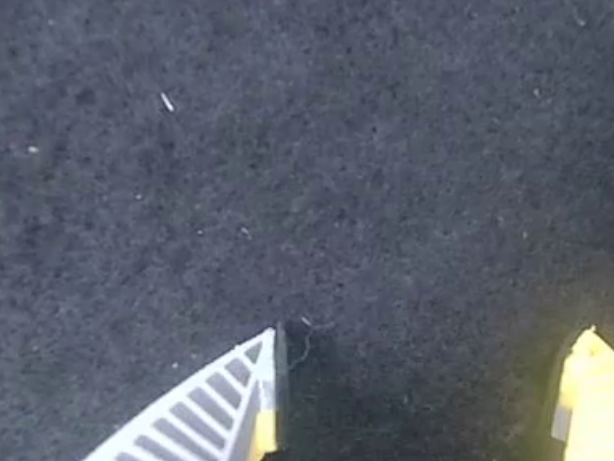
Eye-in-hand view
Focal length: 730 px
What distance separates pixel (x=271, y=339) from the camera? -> 12 centimeters
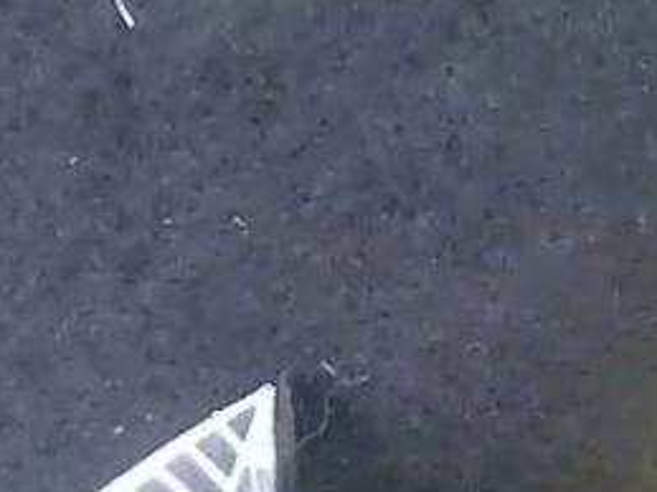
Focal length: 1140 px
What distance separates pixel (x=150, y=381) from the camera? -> 13 centimeters
